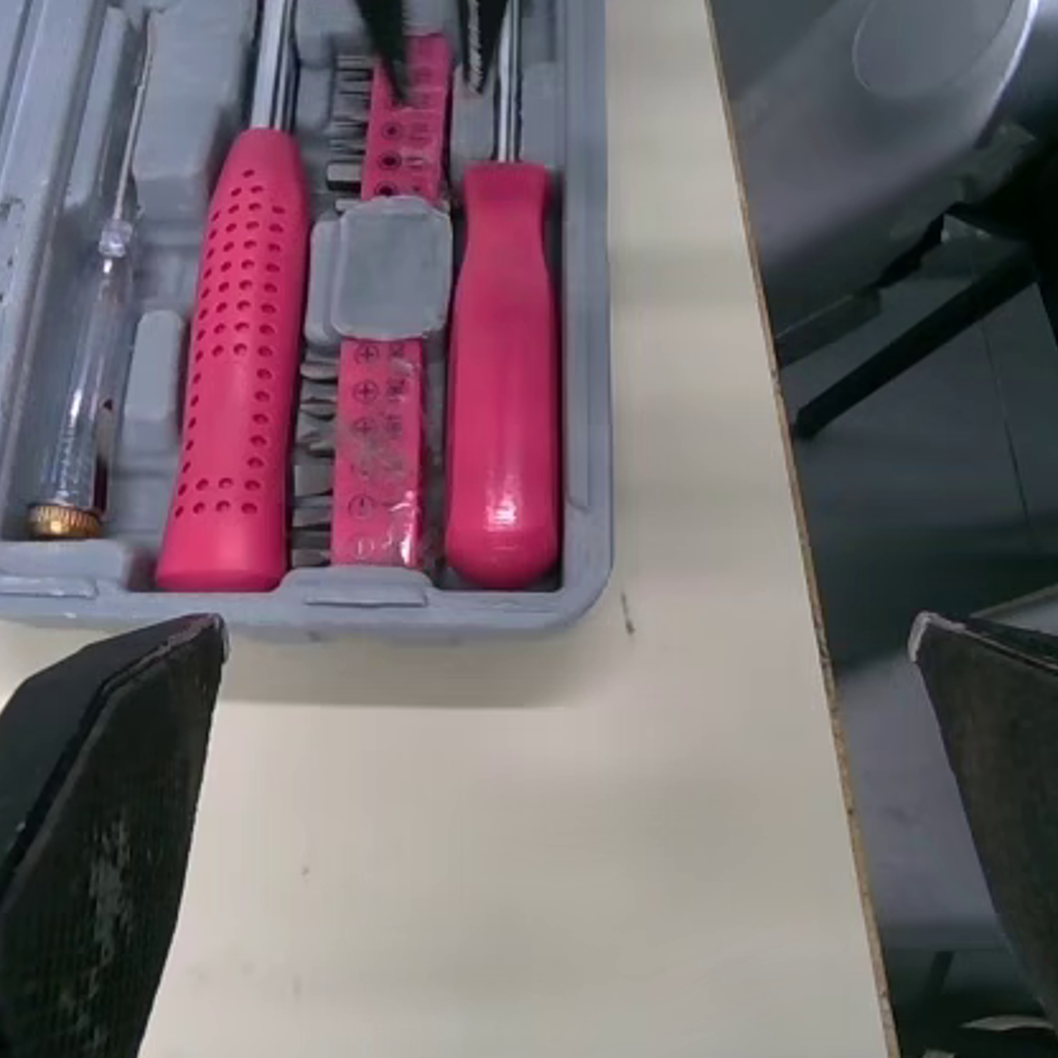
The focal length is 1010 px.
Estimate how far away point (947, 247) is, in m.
0.36
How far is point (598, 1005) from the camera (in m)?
0.17
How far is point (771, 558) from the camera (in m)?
0.20
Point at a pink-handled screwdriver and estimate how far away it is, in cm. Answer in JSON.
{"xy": [232, 502], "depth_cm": 18.0}
